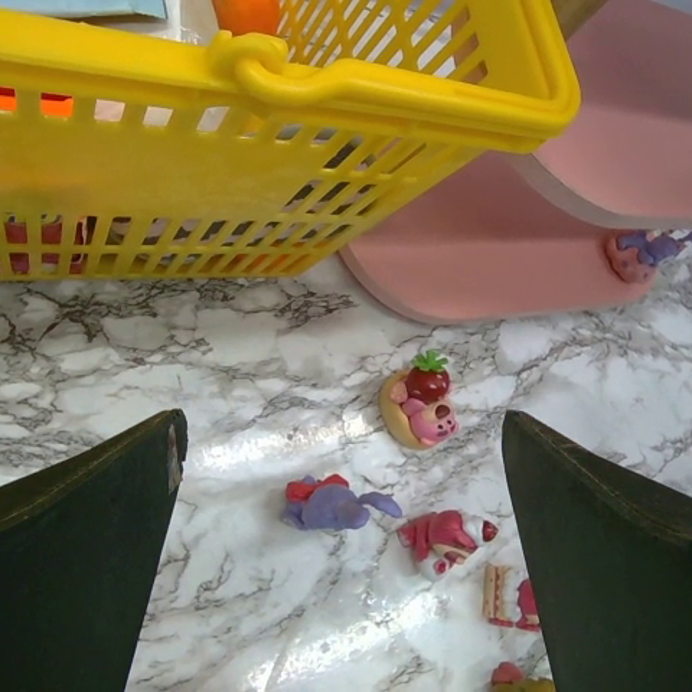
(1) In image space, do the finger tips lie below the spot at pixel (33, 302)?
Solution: yes
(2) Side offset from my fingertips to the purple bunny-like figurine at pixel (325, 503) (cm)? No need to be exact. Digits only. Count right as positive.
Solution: -2
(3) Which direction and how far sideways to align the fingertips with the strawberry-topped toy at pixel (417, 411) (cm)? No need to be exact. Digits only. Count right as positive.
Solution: +4
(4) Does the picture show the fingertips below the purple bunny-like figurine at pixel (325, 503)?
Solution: no
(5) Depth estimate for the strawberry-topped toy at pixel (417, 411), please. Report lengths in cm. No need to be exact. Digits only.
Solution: 41
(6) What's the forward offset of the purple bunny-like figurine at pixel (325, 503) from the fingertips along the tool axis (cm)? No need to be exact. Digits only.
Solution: 7
